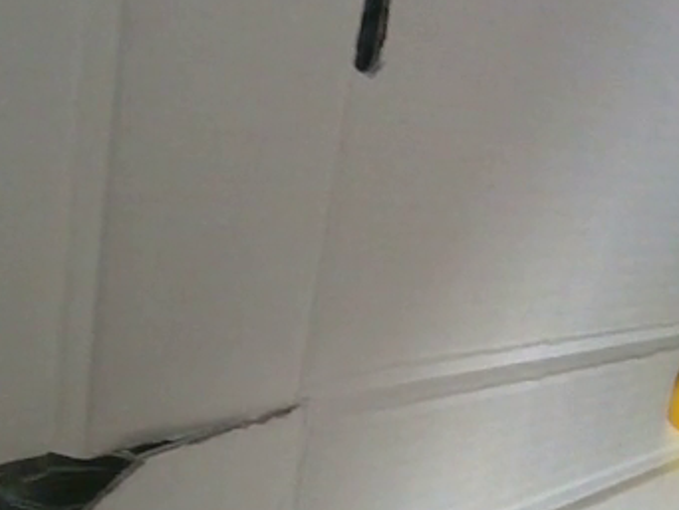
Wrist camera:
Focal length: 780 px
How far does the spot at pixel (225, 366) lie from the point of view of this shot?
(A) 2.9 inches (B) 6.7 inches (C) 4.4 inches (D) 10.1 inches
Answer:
C
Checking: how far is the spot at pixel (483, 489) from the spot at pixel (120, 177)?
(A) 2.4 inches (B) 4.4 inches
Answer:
B
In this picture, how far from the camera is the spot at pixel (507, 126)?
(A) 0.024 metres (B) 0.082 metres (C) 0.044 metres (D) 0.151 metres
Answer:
D
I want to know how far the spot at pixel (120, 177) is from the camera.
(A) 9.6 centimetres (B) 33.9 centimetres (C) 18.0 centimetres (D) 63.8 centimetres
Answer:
A
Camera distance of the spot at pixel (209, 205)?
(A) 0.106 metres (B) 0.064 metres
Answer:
A
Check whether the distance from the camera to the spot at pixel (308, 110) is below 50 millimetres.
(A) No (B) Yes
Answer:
A
